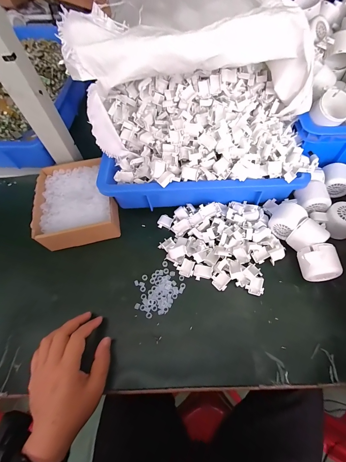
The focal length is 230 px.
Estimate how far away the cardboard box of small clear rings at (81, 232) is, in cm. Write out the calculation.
Opposite edges: (75, 161), (75, 246)
Real span ~ 16.9 cm
Span in pixels = 246 - 161 = 85 px
Distance = focal length * real span / span in pixels = 230 * 16.9 / 85 = 45.7 cm
